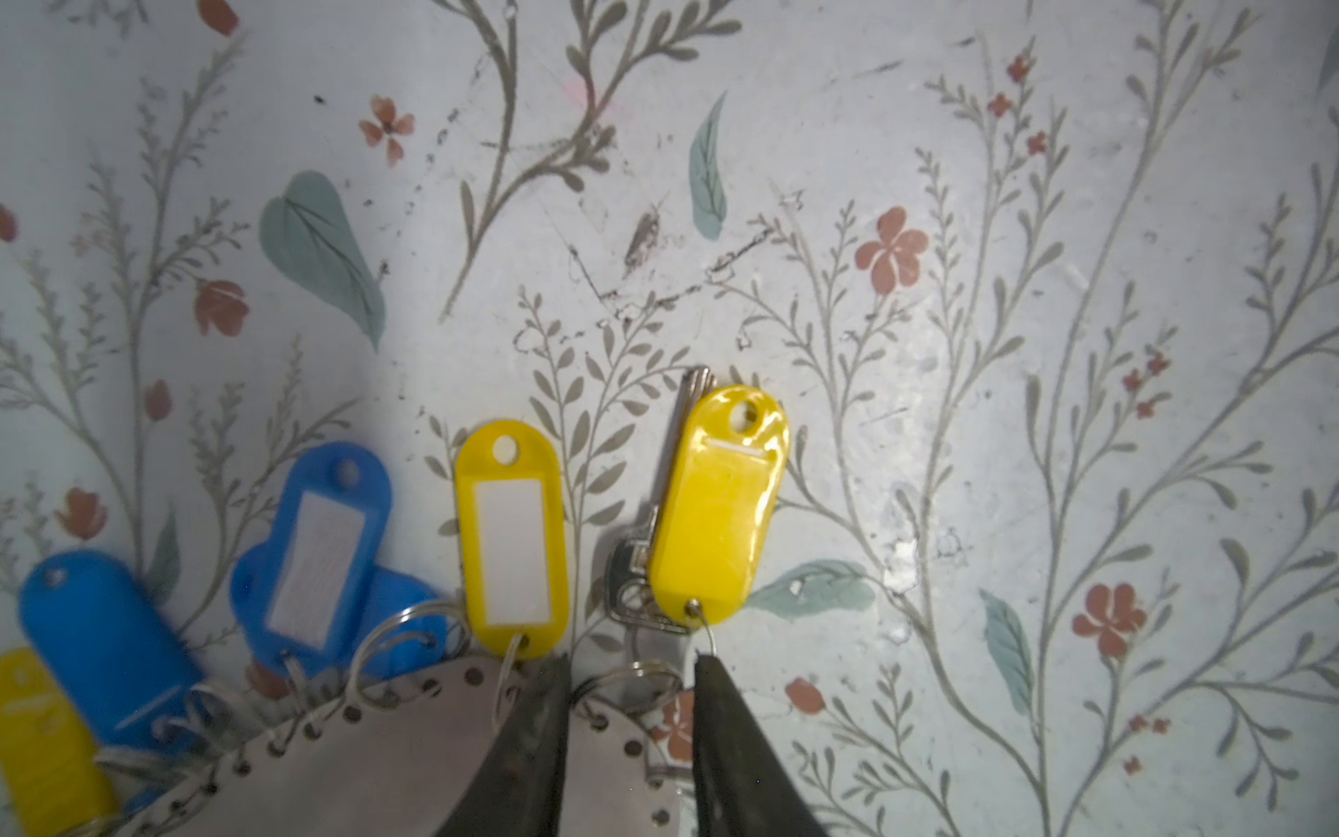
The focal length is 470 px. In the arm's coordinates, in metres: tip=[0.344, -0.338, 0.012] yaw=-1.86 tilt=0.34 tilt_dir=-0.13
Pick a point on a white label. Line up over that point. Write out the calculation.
White label: at (511, 539)
Going straight down, the gripper lands at: (628, 649)
Gap right in the image ≈ -0.025 m
Gap up in the image ≈ 0.025 m
Image right, in the arm's axes = (cos(yaw), sin(yaw)) = (cos(-1.86), sin(-1.86)) = (-0.285, -0.958)
Image up, in the arm's axes = (-sin(yaw), cos(yaw)) = (0.958, -0.285)
Move = gap right · image right + gap up · image up = -0.025 · (-0.285, -0.958) + 0.025 · (0.958, -0.285) = (0.031, 0.017) m
Target = tip + move = (0.344, -0.338) + (0.031, 0.017) = (0.375, -0.321) m
Length of the move = √(0.031² + 0.017²) = 0.035 m
Already lined up (within 0.02 m)? 0.035 ≥ 0.02, so no
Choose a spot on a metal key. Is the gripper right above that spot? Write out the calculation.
Metal key: at (674, 464)
Going straight down, the gripper lands at: (628, 649)
Gap right in the image ≈ 0.010 m
Gap up in the image ≈ 0.040 m
Image right, in the arm's axes = (cos(yaw), sin(yaw)) = (cos(-1.86), sin(-1.86)) = (-0.285, -0.958)
Image up, in the arm's axes = (-sin(yaw), cos(yaw)) = (0.958, -0.285)
Move = gap right · image right + gap up · image up = 0.010 · (-0.285, -0.958) + 0.040 · (0.958, -0.285) = (0.035, -0.021) m
Target = tip + move = (0.344, -0.338) + (0.035, -0.021) = (0.379, -0.359) m
Length of the move = √(0.035² + (-0.021)²) = 0.041 m
Lined up (within 0.02 m)? 0.041 ≥ 0.02, so no
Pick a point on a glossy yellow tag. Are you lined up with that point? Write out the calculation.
Glossy yellow tag: at (717, 508)
Going straight down, the gripper lands at: (628, 649)
Gap right in the image ≈ 0.018 m
Gap up in the image ≈ 0.033 m
Image right, in the arm's axes = (cos(yaw), sin(yaw)) = (cos(-1.86), sin(-1.86)) = (-0.285, -0.958)
Image up, in the arm's axes = (-sin(yaw), cos(yaw)) = (0.958, -0.285)
Move = gap right · image right + gap up · image up = 0.018 · (-0.285, -0.958) + 0.033 · (0.958, -0.285) = (0.026, -0.027) m
Target = tip + move = (0.344, -0.338) + (0.026, -0.027) = (0.370, -0.365) m
Length of the move = √(0.026² + (-0.027)²) = 0.037 m
Lined up (within 0.02 m)? 0.037 ≥ 0.02, so no
